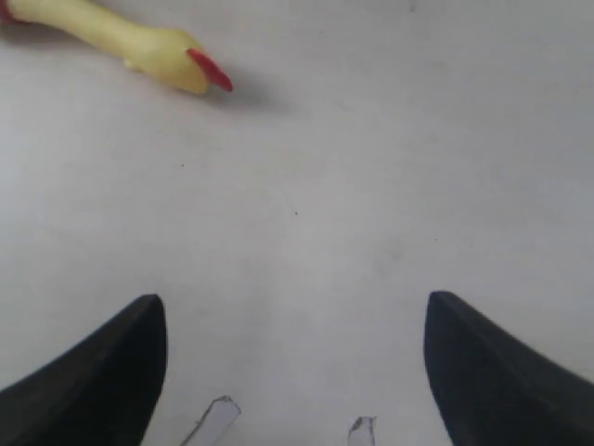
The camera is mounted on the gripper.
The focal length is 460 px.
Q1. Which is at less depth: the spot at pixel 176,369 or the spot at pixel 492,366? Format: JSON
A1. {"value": "spot at pixel 492,366"}

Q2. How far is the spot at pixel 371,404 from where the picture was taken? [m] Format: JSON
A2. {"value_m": 0.334}

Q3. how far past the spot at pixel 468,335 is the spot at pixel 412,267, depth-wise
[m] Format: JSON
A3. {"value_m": 0.259}

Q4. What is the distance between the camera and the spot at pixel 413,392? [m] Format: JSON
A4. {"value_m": 0.339}

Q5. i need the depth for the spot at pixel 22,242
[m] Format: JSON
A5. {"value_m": 0.321}

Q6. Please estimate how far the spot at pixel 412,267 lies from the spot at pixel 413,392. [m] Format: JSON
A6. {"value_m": 0.091}

